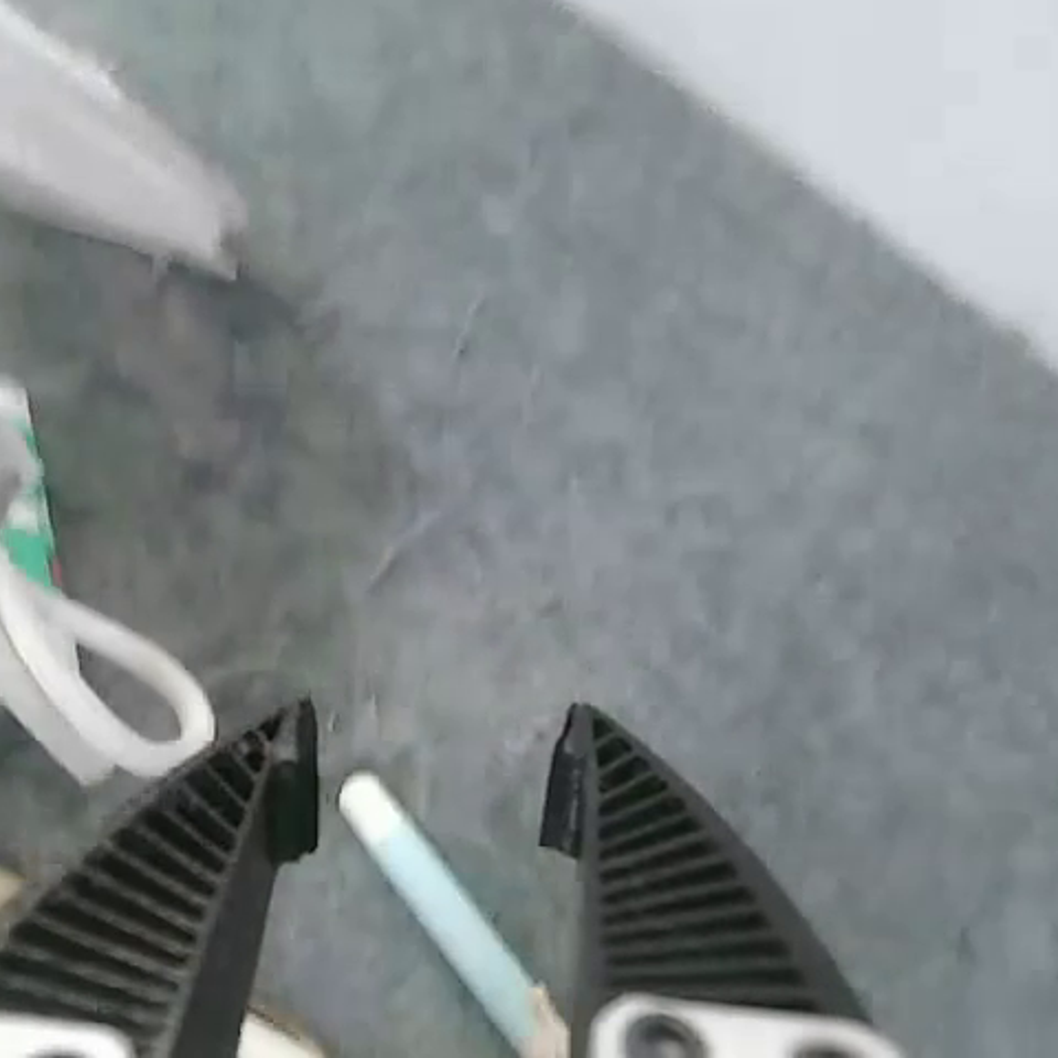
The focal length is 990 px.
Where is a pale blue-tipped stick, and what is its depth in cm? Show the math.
Location: (402, 849)
Endpoints: (421, 925), (464, 893)
Span in pixels = √((464 − 421)² + (925 − 893)²) = 54 px
Real span ≈ 1.2 cm
Depth = focal length × real span / span in pixels = 990 × 1.2 / 54 = 22.0 cm
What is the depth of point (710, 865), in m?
0.095
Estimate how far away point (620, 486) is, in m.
0.295
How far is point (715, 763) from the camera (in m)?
0.267
